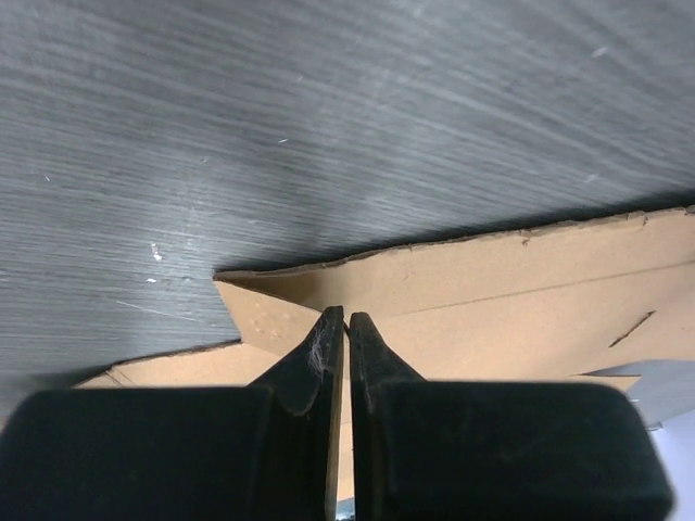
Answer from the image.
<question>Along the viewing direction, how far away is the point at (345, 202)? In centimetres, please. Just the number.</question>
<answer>14.4</answer>
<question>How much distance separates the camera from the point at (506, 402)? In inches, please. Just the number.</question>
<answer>1.3</answer>
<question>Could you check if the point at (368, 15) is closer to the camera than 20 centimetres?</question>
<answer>yep</answer>
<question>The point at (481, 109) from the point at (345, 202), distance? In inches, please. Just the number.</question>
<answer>2.0</answer>
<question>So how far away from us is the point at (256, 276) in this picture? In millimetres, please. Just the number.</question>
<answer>166</answer>
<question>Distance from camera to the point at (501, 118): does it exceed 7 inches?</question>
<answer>nope</answer>
